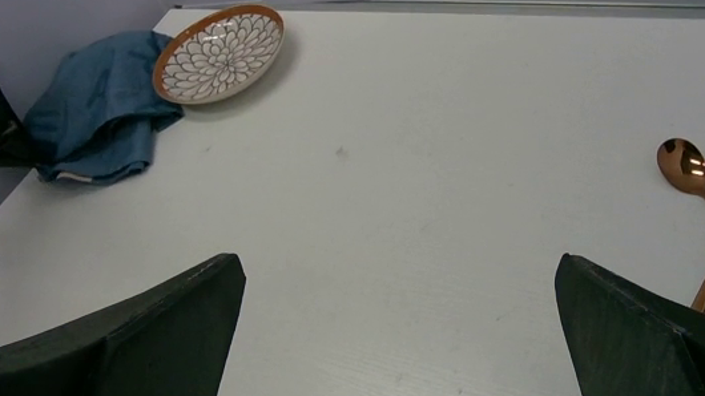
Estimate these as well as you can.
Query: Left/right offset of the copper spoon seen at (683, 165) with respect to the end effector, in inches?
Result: right: 10.1 inches
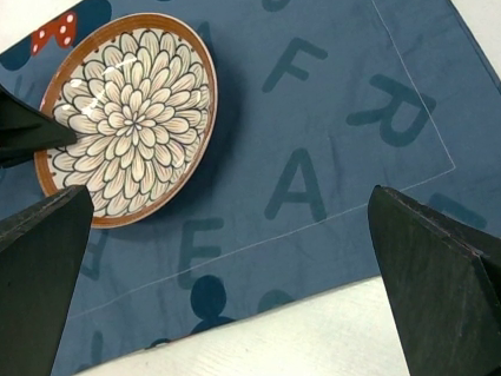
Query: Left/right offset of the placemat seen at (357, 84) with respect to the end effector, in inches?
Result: right: 4.0 inches
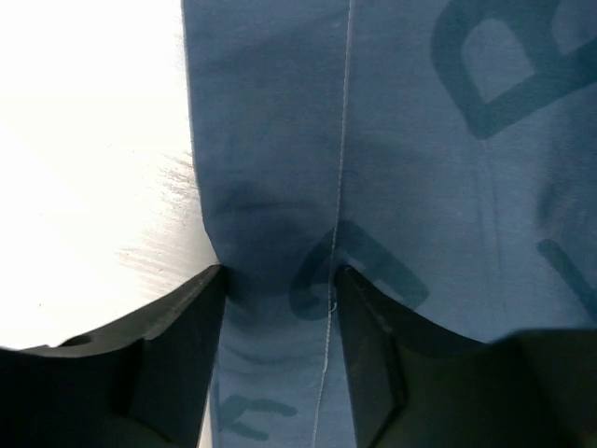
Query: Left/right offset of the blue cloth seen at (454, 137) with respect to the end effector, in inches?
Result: right: 2.4 inches
